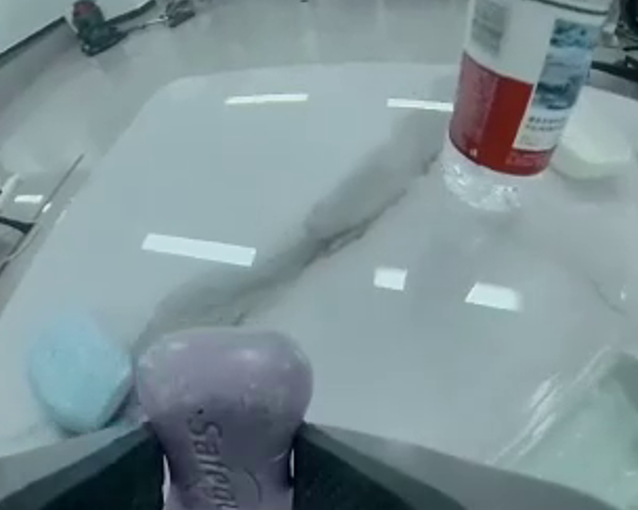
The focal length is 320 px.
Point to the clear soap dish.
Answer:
[609,429]

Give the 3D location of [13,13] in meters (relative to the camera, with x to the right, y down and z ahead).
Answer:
(-3.539, -3.254, 2.271)

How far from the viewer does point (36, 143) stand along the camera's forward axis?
51.07 inches

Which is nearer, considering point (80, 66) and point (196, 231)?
point (196, 231)

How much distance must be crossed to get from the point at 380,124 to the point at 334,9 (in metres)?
1.957

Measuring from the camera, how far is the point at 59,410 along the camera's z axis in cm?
11.3

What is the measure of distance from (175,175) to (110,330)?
0.465 ft

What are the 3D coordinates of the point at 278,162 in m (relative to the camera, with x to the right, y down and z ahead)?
(-0.030, -0.072, 0.242)

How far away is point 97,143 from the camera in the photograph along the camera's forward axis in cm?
114.0

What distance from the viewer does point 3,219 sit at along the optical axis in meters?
0.781

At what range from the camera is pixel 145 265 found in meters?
0.194

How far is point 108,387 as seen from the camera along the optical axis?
0.123 m

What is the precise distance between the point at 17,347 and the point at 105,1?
4.212 m

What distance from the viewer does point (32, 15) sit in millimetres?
2384

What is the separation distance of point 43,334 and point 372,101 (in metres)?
0.311

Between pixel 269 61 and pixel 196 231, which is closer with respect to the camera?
pixel 196 231

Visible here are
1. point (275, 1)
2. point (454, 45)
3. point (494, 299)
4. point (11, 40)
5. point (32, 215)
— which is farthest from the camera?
point (11, 40)

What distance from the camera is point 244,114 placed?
0.944 ft
